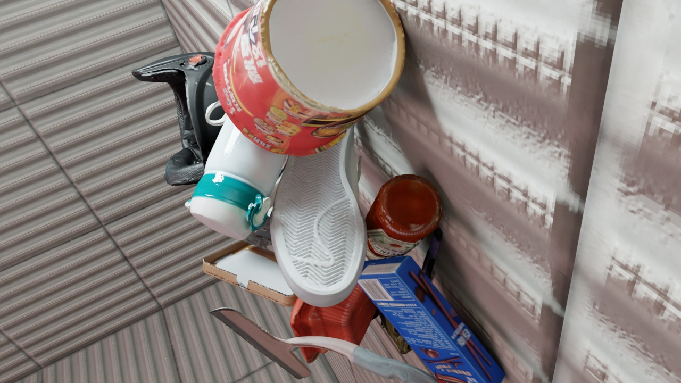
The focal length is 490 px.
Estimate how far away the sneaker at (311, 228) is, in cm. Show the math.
Edges: (309, 155), (327, 306)
True size across the line of sight ≈ 15.4 cm
Apparent size = sqrt((327 - 309)^2 + (306 - 155)^2) = 152 px
Depth = focal length * true size / apparent size = 490 * 15.4 / 152 = 49.6 cm
